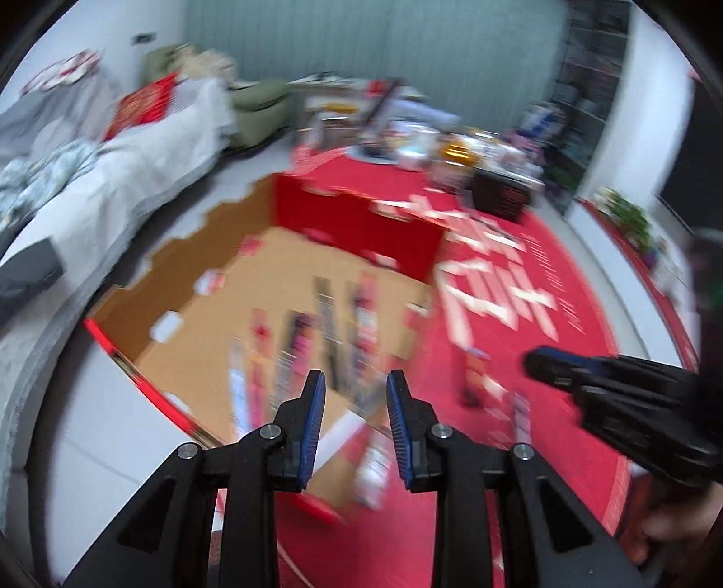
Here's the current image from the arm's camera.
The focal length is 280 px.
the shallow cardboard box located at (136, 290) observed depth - 20.1cm
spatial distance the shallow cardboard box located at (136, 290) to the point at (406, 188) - 51.0cm
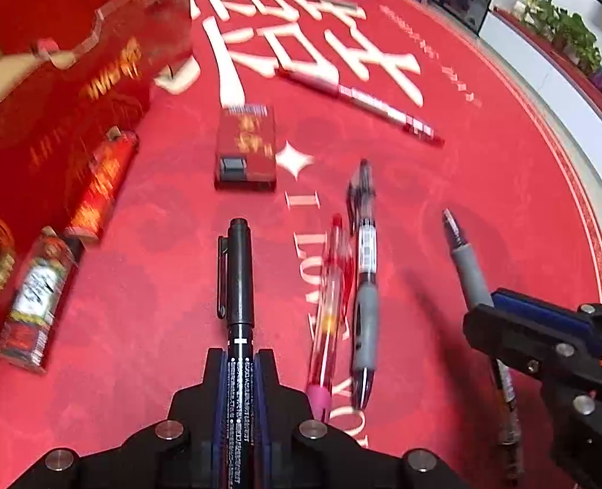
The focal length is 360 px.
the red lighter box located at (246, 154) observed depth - 19.2cm
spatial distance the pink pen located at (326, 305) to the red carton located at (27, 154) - 14.7cm
